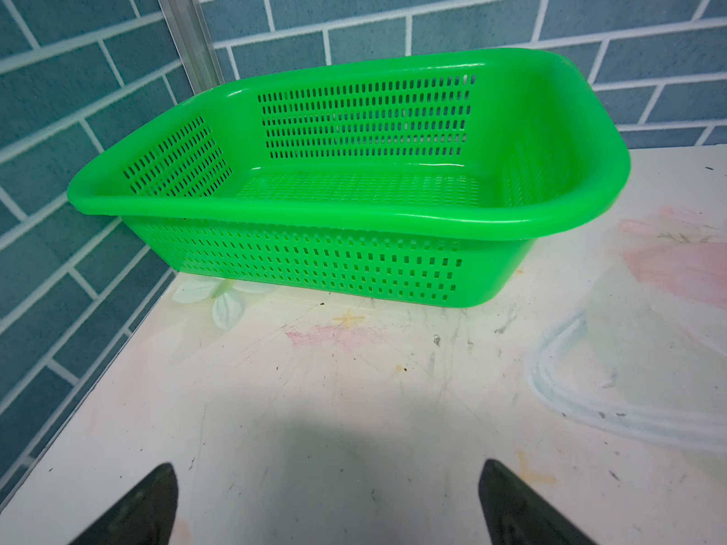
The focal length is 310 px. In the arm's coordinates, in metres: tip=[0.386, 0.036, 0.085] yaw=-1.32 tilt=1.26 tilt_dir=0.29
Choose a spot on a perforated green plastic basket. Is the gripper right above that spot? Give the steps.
Perforated green plastic basket: at (326, 216)
Where the gripper would land: (350, 516)
Offset right in the image ≈ 0.001 m
Offset up in the image ≈ 0.105 m
Image right, in the arm's axes = (cos(yaw), sin(yaw)) = (cos(-1.32), sin(-1.32)) = (0.248, -0.969)
Image up, in the arm's axes = (-sin(yaw), cos(yaw)) = (0.969, 0.248)
Move = offset right * image right + offset up * image up = 0.001 * (0.248, -0.969) + 0.105 * (0.969, 0.248) = (0.102, 0.025) m
Goal = tip + move = (0.386, 0.036) + (0.102, 0.025) = (0.488, 0.061) m
Length of the move = sqrt(0.102^2 + 0.025^2) = 0.105 m
Lined up (within 0.02 m)? 0.105 >= 0.02, so no
